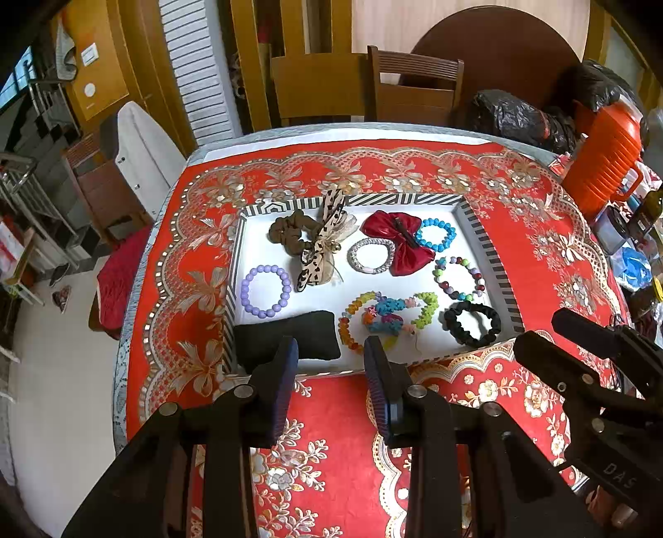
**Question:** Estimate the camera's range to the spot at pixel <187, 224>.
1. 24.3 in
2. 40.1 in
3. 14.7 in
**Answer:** 3

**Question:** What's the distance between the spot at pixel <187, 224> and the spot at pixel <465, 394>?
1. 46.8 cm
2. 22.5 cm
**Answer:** 1

